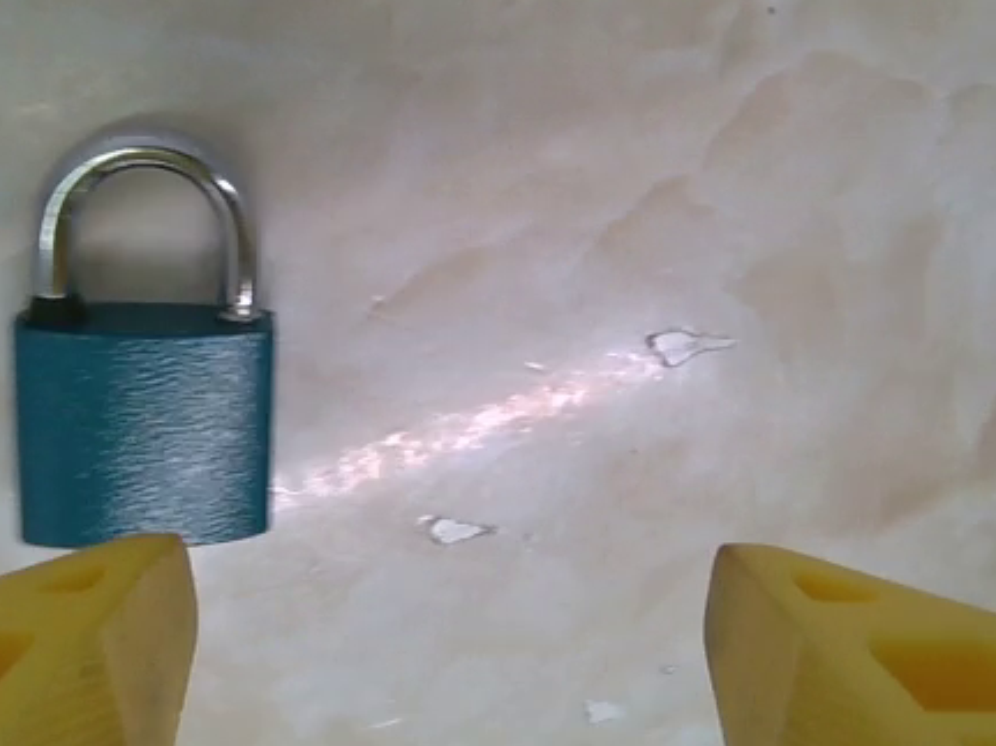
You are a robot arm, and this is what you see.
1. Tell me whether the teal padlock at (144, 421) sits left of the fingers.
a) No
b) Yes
b
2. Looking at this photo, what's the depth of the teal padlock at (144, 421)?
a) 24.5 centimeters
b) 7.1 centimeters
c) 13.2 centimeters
c
